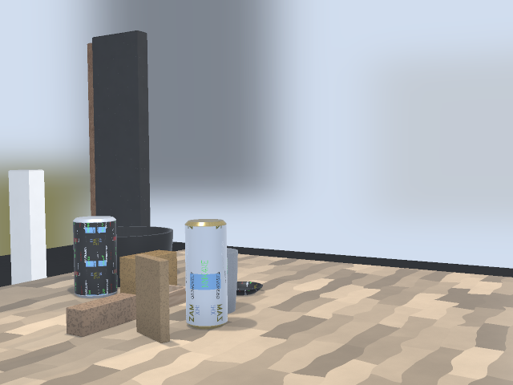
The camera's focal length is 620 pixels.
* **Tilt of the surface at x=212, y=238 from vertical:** 0°
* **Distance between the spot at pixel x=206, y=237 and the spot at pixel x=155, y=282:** 0.087 m
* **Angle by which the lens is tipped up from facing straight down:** 87°
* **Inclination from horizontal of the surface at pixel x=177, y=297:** 90°
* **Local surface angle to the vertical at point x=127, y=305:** 0°
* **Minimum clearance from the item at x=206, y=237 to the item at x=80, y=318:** 0.073 m
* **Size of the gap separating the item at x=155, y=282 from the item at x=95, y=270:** 0.210 m
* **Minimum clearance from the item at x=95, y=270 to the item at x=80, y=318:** 0.128 m
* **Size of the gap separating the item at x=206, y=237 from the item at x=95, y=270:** 0.208 m
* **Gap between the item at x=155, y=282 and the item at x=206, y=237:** 0.049 m
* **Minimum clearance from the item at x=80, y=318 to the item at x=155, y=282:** 0.042 m
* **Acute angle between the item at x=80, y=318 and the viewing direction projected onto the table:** 31°
